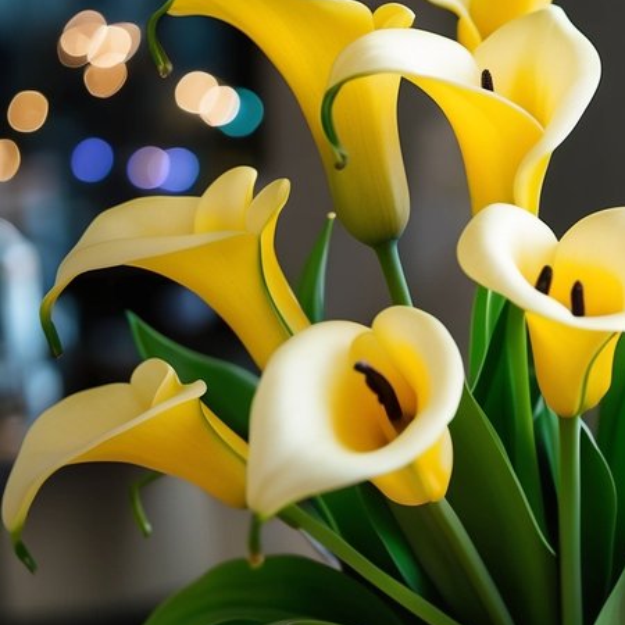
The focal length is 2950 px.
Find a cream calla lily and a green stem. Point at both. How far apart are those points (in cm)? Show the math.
Cream calla lily: pixel (484, 96), depth: about 110.1 cm
Green stem: pixel (571, 543), depth: about 115.9 cm
Gap across the image: about 17.1 cm
Depth gap = 115.9 - 110.1 = 5.8 cm
Total distance = sqrt(gap across the image^2 + depth gap^2) = sqrt(17.1^2 + 5.8^2) = 18.1 cm
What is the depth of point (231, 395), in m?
1.24
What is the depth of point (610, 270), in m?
1.09
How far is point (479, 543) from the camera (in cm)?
119.1
